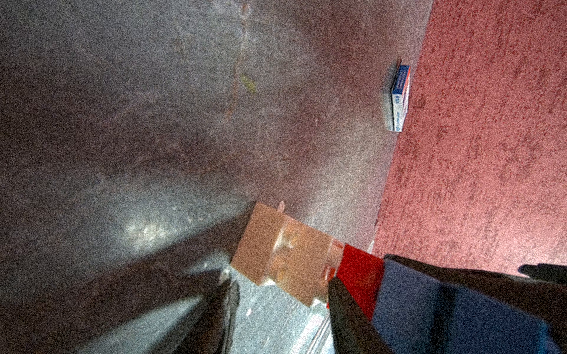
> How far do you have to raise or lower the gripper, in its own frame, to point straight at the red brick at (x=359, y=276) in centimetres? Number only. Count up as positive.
0.8
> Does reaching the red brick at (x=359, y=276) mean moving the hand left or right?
right
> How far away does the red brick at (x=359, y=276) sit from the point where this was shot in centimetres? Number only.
9.2
